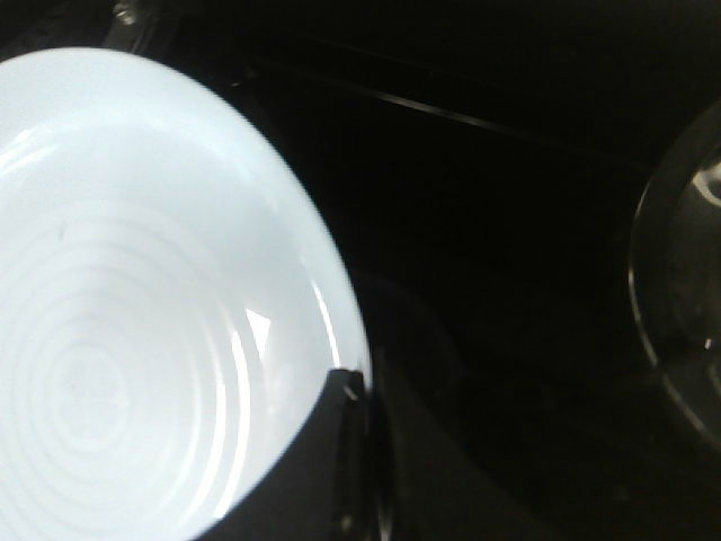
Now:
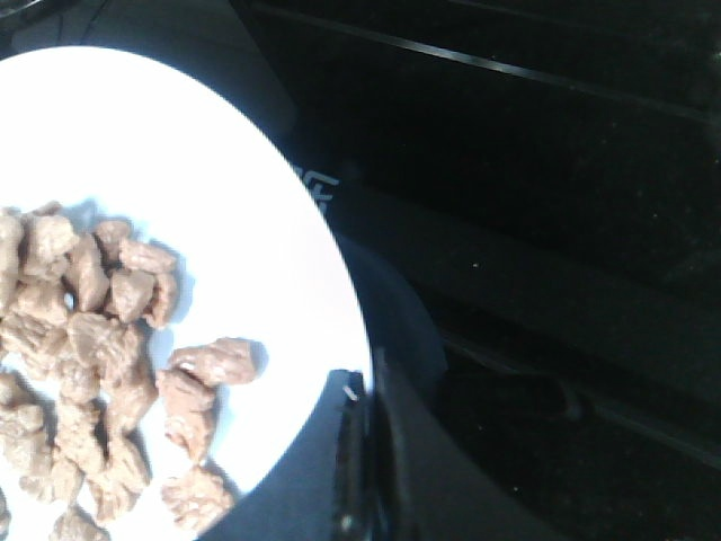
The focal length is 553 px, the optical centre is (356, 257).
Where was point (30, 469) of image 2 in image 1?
out of view
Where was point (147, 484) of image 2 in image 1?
out of view
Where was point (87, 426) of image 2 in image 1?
out of view
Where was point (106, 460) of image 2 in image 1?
out of view
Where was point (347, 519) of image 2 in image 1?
on the gripper
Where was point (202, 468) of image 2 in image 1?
out of view
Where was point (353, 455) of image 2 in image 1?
on the gripper
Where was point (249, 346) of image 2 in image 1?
hidden
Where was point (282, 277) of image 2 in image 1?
hidden
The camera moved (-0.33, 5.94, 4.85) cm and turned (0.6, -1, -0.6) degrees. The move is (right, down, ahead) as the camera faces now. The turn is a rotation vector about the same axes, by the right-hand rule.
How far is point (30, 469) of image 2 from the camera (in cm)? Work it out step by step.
Match in image 1: out of view, so can't triangulate
Estimated depth ≈ 14.6 cm
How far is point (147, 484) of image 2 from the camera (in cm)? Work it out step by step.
Match in image 1: out of view, so can't triangulate
Estimated depth ≈ 14.2 cm
